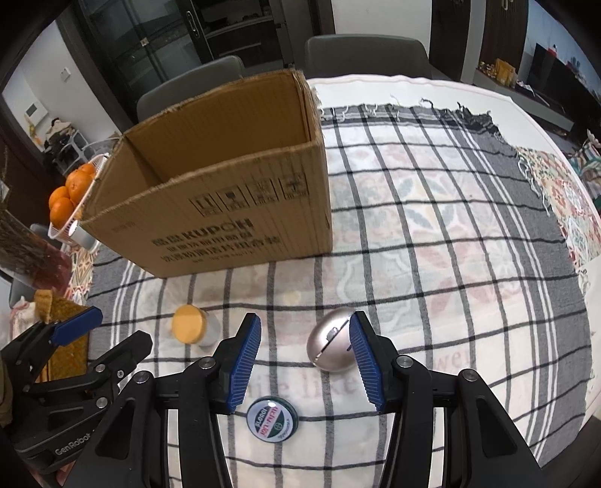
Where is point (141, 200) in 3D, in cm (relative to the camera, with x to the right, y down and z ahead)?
(-11.5, -4.1, 13.1)

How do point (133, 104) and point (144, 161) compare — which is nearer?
point (144, 161)

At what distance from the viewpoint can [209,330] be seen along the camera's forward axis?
213 millimetres

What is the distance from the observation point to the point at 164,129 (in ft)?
0.692

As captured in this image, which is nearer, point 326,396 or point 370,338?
point 370,338

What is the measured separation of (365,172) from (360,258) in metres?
0.130

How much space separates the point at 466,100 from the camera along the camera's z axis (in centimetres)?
37.2

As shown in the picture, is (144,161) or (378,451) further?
(144,161)

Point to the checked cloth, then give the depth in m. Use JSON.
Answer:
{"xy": [431, 262], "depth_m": 0.230}

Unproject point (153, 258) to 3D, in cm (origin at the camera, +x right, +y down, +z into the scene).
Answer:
(-16.3, 0.0, 21.2)

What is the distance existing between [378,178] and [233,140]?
19.6cm

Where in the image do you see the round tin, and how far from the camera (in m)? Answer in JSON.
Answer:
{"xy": [272, 417], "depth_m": 0.174}

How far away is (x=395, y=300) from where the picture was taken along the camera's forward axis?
0.724 ft

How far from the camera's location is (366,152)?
31.2cm

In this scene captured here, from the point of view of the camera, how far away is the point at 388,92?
1.295 ft

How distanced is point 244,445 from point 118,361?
166 millimetres

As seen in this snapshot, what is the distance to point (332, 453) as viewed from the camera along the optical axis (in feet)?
0.541

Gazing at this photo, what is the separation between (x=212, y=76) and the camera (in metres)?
0.436

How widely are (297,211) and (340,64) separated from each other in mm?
574

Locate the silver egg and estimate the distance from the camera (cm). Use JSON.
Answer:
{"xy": [332, 339], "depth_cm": 18.8}
